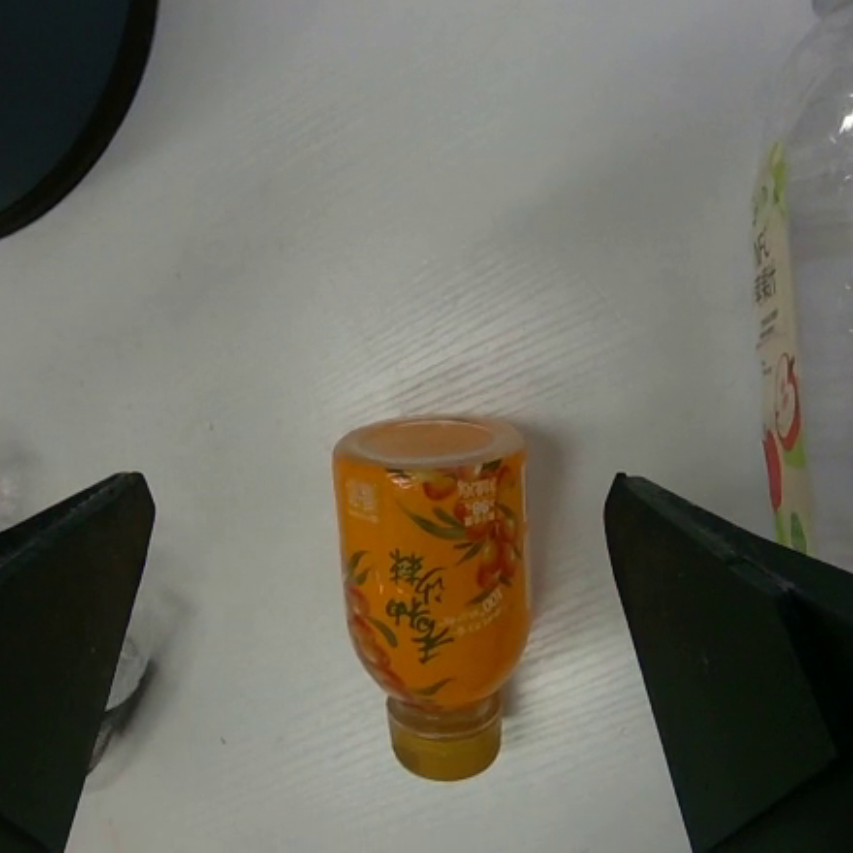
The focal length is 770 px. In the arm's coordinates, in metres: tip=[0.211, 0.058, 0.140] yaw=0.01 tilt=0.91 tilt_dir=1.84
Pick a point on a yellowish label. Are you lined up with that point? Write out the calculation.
Yellowish label: at (780, 340)
Going straight down, the gripper lands at: (459, 459)
Gap right in the image ≈ 0.087 m
Gap up in the image ≈ 0.033 m
Image right, in the arm's axes = (cos(yaw), sin(yaw)) = (cos(0.01), sin(0.01)) = (1.000, 0.010)
Image up, in the arm's axes = (-sin(yaw), cos(yaw)) = (-0.010, 1.000)
Move = gap right * image right + gap up * image up = 0.087 * (1.000, 0.010) + 0.033 * (-0.010, 1.000) = (0.087, 0.034) m
Target = tip + move = (0.211, 0.058) + (0.087, 0.034) = (0.298, 0.092) m
Length of the move = sqrt(0.087^2 + 0.034^2) = 0.093 m
Lined up (within 0.02 m)? 0.093 >= 0.02, so no
